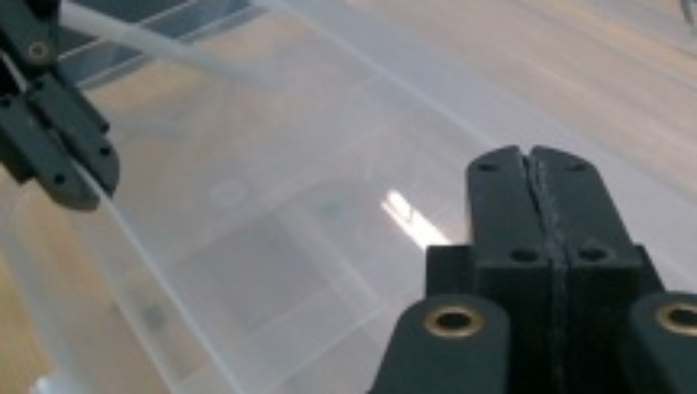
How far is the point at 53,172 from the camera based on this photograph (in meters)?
0.225

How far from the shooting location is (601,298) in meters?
0.075

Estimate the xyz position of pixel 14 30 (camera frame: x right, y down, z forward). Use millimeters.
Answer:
(-102, -52, 234)

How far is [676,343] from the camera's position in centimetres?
6.2

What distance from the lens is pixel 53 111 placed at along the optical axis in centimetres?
24.1

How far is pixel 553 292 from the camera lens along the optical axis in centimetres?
7.8

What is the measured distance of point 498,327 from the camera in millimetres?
68

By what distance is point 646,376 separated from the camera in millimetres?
62

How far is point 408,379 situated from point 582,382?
2.5 centimetres

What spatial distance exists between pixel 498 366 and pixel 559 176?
0.046 meters

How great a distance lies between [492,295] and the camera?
3.06 inches

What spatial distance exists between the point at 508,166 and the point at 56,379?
21.5cm

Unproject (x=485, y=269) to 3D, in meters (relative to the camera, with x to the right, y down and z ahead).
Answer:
(0.015, 0.008, 0.078)

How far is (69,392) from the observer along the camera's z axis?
0.879ft

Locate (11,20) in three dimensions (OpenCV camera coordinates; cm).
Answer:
(-10.2, -5.5, 23.3)
